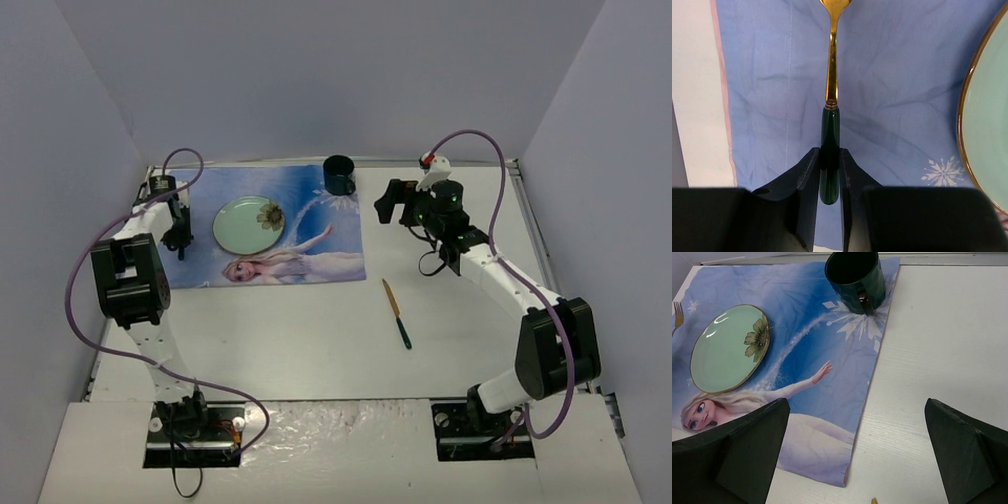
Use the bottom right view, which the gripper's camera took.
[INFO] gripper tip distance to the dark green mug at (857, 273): 328 mm.
